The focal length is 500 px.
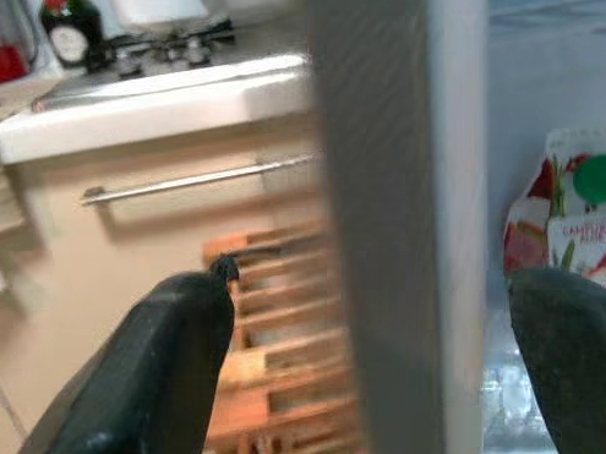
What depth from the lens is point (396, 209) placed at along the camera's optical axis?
90mm

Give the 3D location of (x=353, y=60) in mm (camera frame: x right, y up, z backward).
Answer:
(8, 26, -79)

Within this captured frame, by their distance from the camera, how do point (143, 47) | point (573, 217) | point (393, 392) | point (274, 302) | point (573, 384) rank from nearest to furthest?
point (573, 384) → point (393, 392) → point (573, 217) → point (274, 302) → point (143, 47)

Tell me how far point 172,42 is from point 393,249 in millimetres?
760

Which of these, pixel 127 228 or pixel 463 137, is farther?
pixel 127 228

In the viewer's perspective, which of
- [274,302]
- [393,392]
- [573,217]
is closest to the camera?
[393,392]

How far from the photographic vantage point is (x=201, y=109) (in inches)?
20.60

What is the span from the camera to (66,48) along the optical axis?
0.889 metres

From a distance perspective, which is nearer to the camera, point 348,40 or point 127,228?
point 348,40

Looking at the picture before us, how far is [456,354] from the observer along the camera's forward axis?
9.8 cm

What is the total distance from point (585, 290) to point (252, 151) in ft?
1.589

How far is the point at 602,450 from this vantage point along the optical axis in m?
0.068

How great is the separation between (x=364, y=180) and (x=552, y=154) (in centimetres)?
22.8

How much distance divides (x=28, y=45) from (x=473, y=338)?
1.042m

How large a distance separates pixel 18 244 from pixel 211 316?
0.538m

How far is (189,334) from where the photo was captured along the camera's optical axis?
76 mm

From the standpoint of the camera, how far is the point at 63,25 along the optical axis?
2.883ft

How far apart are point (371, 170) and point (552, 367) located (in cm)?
4.6

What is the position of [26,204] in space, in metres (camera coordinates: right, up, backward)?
(-0.287, 0.023, -0.527)

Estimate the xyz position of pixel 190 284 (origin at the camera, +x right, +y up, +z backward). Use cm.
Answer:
(-1.9, -1.0, -8.5)

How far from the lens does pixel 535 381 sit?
9.3 centimetres

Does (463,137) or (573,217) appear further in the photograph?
(573,217)

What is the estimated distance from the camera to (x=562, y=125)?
0.276 metres
